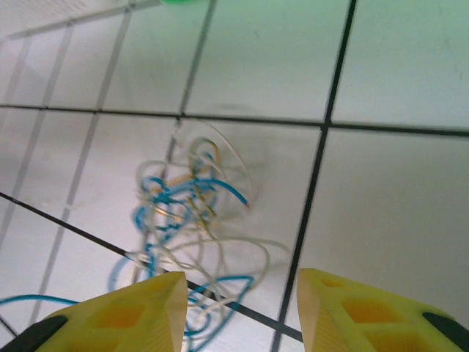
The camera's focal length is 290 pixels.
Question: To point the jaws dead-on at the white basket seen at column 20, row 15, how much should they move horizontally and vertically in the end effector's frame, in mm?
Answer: 232 millimeters left and 92 millimeters up

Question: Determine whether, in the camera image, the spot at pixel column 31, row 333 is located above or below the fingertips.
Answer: below

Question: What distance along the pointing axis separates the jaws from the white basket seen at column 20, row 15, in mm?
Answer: ~284 millimeters

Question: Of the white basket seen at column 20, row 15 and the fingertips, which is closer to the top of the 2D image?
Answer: the white basket seen at column 20, row 15

